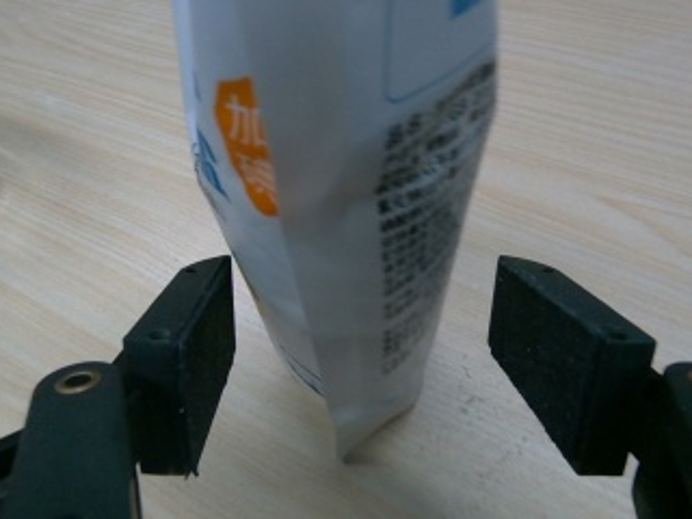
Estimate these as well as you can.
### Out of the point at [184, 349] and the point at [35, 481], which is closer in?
point at [35, 481]

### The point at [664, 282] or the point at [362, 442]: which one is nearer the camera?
point at [362, 442]

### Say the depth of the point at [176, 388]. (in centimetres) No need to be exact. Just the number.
7

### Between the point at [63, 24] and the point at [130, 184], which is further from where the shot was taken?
point at [63, 24]

